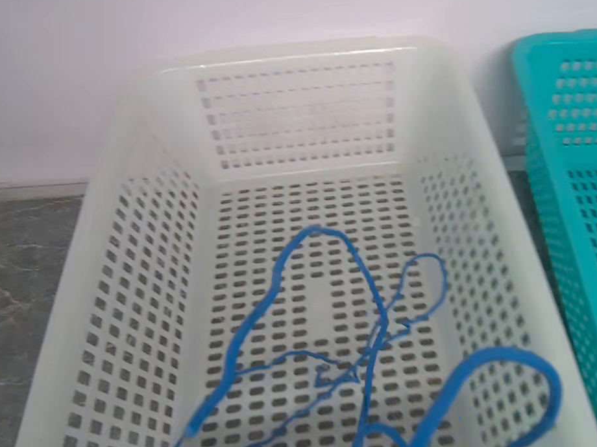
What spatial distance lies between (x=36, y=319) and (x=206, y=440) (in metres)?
0.182

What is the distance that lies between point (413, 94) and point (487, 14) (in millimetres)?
81

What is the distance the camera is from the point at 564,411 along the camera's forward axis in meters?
0.179

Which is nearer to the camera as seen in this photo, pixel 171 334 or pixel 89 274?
pixel 89 274

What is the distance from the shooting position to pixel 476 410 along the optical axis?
0.263 m

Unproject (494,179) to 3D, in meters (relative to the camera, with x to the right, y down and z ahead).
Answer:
(0.125, -0.026, 0.264)

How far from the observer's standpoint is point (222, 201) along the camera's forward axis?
1.403 feet

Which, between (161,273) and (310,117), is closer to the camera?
(161,273)

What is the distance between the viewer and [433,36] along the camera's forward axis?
0.363 metres

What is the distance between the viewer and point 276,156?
0.424 m

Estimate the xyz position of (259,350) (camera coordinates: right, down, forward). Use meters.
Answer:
(-0.027, 0.091, 0.335)

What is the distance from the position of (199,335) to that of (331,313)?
10.2 cm

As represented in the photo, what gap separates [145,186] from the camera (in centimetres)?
35.0

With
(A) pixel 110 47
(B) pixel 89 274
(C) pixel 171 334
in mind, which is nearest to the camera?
(B) pixel 89 274

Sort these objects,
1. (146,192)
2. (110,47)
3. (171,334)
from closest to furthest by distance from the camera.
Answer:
(171,334) → (146,192) → (110,47)

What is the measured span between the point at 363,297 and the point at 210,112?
0.653 ft

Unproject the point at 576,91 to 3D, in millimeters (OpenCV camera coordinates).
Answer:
(245, -110, 359)

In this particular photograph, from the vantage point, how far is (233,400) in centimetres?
31.3

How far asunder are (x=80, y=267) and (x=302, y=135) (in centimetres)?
21.2

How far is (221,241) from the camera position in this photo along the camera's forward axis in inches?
15.71

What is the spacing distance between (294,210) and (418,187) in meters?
0.114

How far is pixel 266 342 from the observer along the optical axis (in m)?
0.335

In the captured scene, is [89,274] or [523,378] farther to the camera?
[89,274]
